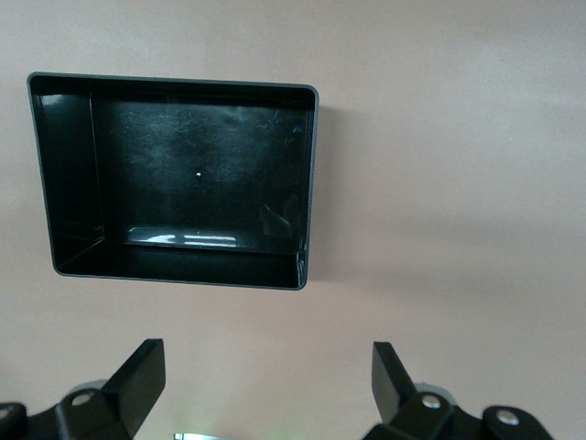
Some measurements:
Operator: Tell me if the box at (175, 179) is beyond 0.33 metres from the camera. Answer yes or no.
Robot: Yes.
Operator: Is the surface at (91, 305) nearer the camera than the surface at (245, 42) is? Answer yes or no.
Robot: No.
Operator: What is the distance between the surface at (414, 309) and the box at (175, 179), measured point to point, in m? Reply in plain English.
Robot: Straight-line distance, the surface at (414, 309) to the box at (175, 179): 0.415 metres.
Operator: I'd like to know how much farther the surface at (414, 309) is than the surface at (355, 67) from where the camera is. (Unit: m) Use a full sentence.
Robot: From the camera, the surface at (414, 309) is more distant than the surface at (355, 67) by 0.088 metres.
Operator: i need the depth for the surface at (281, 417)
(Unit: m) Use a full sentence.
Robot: From where the picture was taken, the surface at (281, 417) is about 0.618 metres away.
